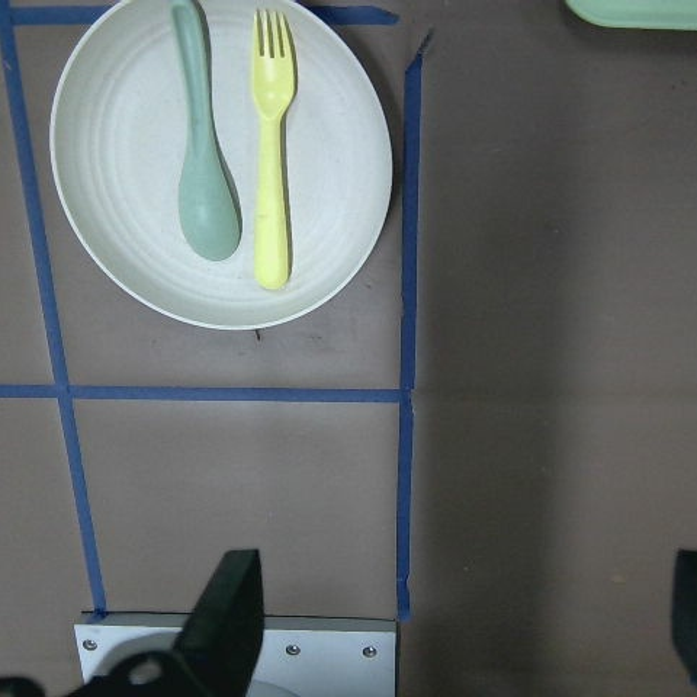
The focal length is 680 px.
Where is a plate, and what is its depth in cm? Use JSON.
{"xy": [121, 98], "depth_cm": 40.8}
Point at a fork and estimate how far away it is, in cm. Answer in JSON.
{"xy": [272, 42], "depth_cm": 39.4}
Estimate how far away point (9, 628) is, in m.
0.548
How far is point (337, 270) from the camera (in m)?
0.433
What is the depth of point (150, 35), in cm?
39.4
